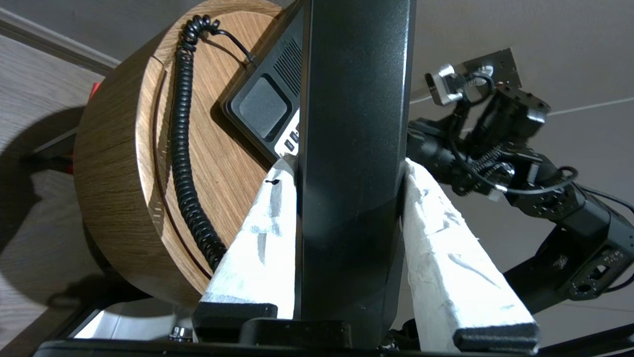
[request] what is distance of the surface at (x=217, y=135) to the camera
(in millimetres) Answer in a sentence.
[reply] The surface at (x=217, y=135) lies at roughly 347 millimeters from the camera.
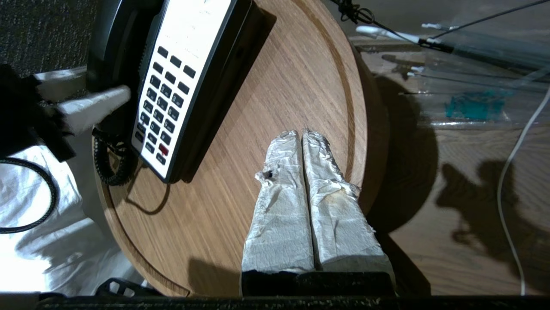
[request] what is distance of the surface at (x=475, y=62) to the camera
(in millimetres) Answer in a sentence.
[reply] The surface at (x=475, y=62) lies at roughly 528 millimeters from the camera.
